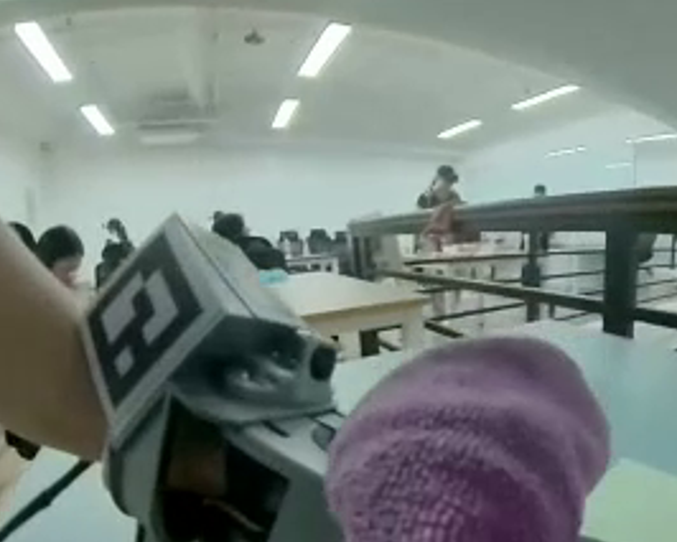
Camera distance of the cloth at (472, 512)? Around 5.6 cm.
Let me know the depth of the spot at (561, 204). I'd estimate 71.7 cm.
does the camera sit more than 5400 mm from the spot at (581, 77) Nope.
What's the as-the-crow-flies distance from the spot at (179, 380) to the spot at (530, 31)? Just about 306.4 cm.
